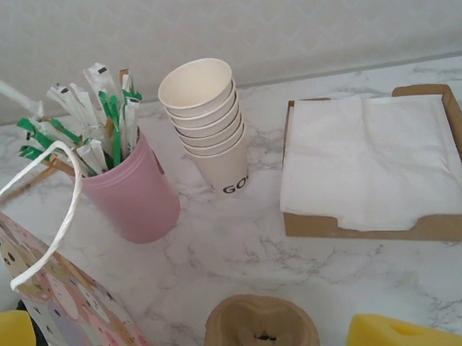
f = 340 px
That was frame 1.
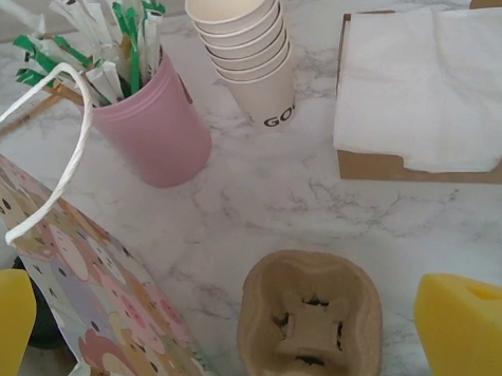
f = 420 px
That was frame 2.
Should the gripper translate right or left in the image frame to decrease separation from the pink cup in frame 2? left
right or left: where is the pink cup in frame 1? left
